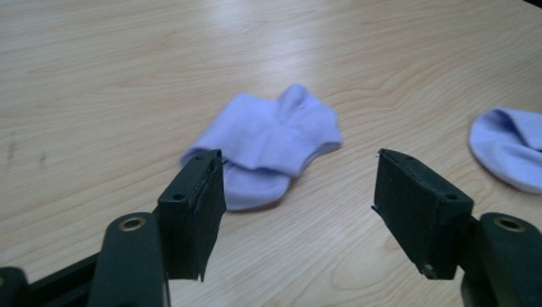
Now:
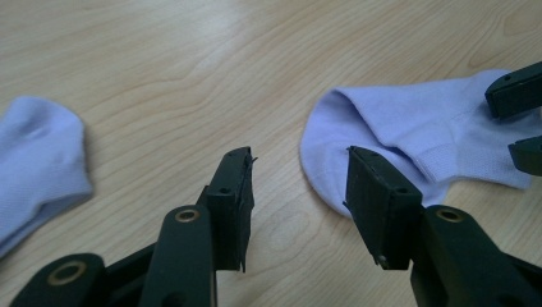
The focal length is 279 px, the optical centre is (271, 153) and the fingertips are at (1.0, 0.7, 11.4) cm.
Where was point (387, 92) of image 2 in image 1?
[534, 115]
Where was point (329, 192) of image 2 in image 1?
[501, 168]
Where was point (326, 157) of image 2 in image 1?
[495, 149]
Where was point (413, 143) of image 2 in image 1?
out of view
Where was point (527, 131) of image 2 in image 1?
out of view
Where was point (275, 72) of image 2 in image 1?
[440, 94]
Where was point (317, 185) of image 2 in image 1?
[489, 164]
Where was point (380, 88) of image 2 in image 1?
[530, 112]
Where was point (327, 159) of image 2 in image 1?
[497, 150]
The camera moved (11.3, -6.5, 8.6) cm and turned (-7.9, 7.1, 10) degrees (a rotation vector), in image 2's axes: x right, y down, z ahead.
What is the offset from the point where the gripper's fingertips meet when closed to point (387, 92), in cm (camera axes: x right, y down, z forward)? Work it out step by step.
Same point in image 1: (534, 115)
Lens distortion: small
Corrected for the turn = (534, 115) rotated by (7.9, -7.1, -10) degrees = (471, 41)
Shift in x = 471 - 387 = 84 px
Pixels from centre = 471 - 271 = 200 px
Depth = (focal length × move right - pixels from centre × move ahead) / shift = (279 × 11.3 - 200 × 8.6) / 84 = (3152.7 - 1720) / 84 = 1432.7 / 84 = 17.1 cm
Right of the camera = (x - centre x) × depth / focal length = (387 - 271) × 17.1 / 279 = 7.1 cm
Down from the camera = (y - centre y) × depth / focal length = (92 - 153) × 17.1 / 279 = -3.7 cm
From the fingertips = (right, down, depth) - fingertips = (7.1, -3.7, 17.1) - (1.0, 0.7, 11.4) = (6.1, -4.4, 5.7) cm
Would closing now pinch that exact spot? no
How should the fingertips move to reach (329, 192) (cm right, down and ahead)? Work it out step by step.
Same point in image 1: (501, 168)
Lens distortion: small
Corrected for the turn = (501, 168) rotated by (7.9, -7.1, -10) degrees = (446, 96)
Shift in x = 446 - 329 = 117 px
Pixels from centre = 446 - 271 = 175 px
Depth = (focal length × move right - pixels from centre × move ahead) / shift = (279 × 11.3 - 175 × 8.6) / 117 = (3152.7 - 1505) / 117 = 1647.7 / 117 = 14.1 cm
Right of the camera = (x - centre x) × depth / focal length = (329 - 271) × 14.1 / 279 = 2.9 cm
Down from the camera = (y - centre y) × depth / focal length = (192 - 153) × 14.1 / 279 = 2.0 cm
From the fingertips = (right, down, depth) - fingertips = (2.9, 2.0, 14.1) - (1.0, 0.7, 11.4) = (1.9, 1.3, 2.7) cm
Would closing now pinch that exact spot? no
